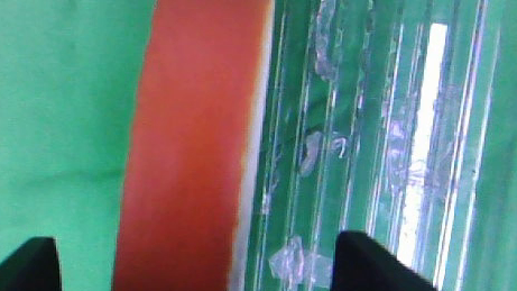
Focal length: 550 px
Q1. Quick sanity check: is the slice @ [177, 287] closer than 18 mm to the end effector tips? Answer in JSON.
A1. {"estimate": false}

